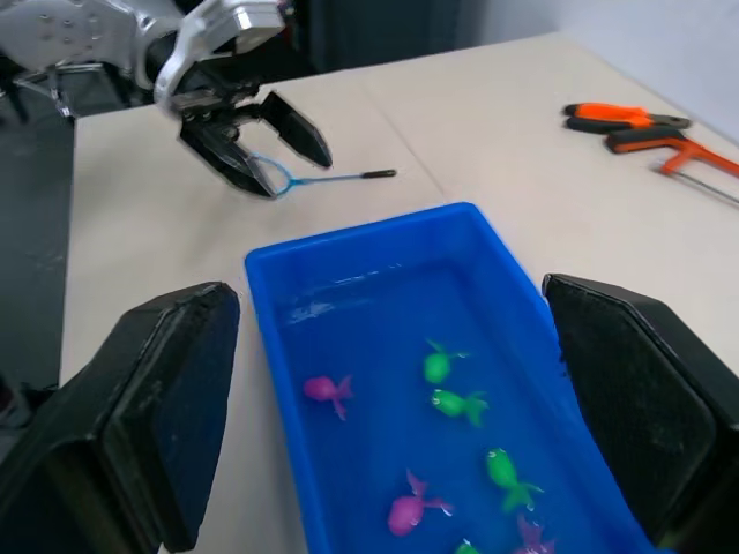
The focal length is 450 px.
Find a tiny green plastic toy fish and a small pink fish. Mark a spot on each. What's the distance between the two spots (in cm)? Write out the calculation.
Tiny green plastic toy fish: at (437, 366), depth ~ 32.6 cm
Small pink fish: at (319, 389), depth ~ 31.3 cm
Difference across the image ~ 8.5 cm
Depth difference = 32.6 - 31.3 = 1.3 cm
Distance = sqrt(difference across the image**2 + depth difference**2) = sqrt(8.5**2 + 1.3**2) = 8.6 cm
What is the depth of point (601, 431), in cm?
7.9
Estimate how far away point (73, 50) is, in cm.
31.4
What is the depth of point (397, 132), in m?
0.57
